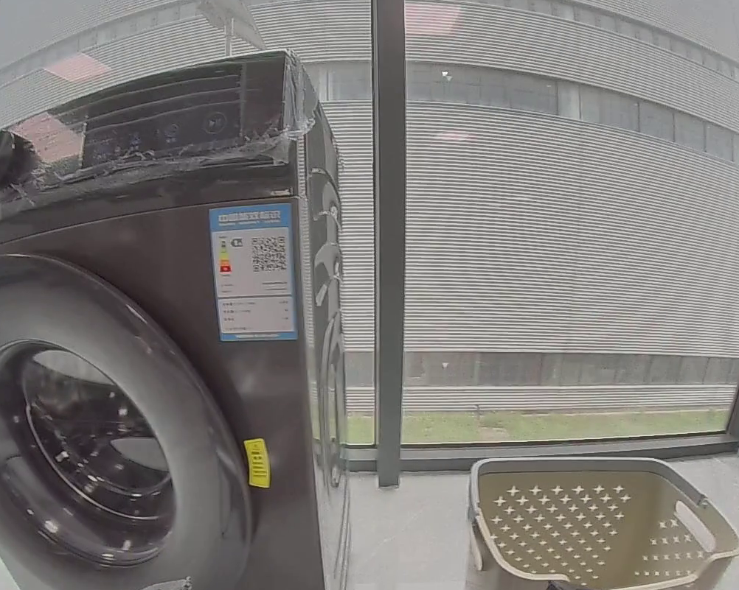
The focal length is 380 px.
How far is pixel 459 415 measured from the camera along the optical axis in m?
1.134

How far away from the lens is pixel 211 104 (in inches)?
11.28

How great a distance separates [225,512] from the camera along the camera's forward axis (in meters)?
0.341

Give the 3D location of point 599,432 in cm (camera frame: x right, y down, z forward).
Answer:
(81.8, 44.4, 117.0)

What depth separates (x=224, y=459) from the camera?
13.12 inches

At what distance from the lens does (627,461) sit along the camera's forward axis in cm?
53.8

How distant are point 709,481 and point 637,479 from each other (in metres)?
0.885

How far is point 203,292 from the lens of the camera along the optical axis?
309mm

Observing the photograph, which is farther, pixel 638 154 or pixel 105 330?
pixel 638 154

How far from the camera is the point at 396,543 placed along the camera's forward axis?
0.778m

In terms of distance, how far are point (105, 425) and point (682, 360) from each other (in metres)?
1.609

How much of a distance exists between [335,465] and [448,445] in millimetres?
823

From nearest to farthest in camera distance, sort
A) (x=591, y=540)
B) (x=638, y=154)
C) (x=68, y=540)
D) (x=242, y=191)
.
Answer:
(x=242, y=191) < (x=68, y=540) < (x=591, y=540) < (x=638, y=154)

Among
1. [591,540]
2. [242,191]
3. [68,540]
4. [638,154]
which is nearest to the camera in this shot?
[242,191]

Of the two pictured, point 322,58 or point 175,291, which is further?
point 322,58

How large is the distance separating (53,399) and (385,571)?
718mm

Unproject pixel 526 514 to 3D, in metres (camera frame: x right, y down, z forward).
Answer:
(0.276, 0.362, 0.554)

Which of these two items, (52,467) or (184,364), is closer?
(184,364)

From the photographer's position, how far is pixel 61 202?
0.963 feet

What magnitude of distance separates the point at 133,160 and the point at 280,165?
12.3 cm

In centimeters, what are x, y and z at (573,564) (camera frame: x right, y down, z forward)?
(39.6, 48.3, 54.8)

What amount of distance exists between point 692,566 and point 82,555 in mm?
915

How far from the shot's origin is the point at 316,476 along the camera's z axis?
0.333m
